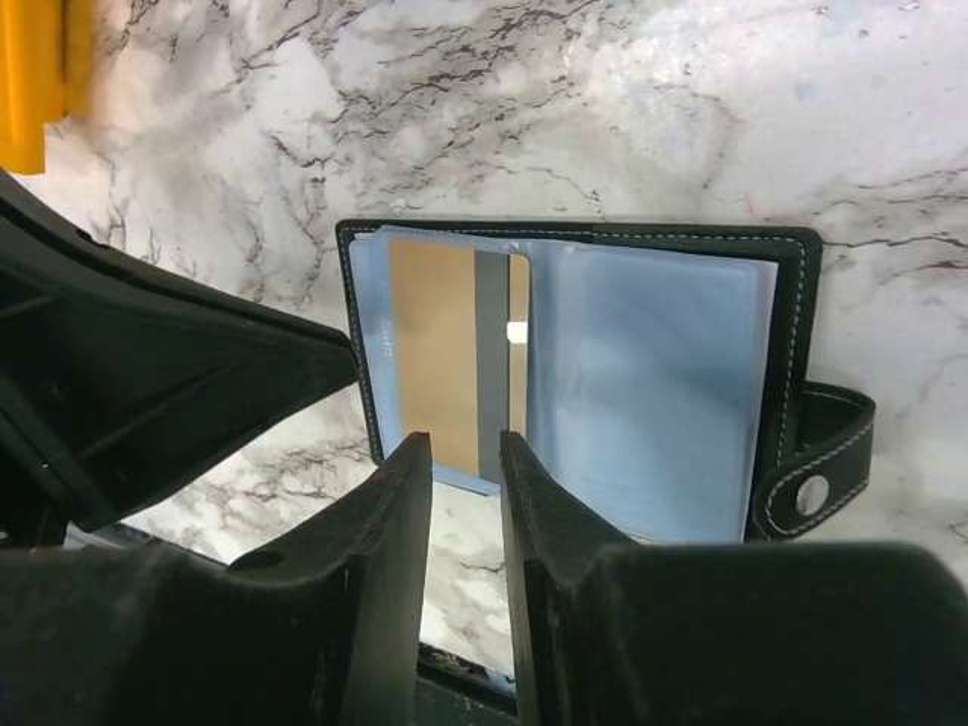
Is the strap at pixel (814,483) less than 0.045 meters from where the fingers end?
no

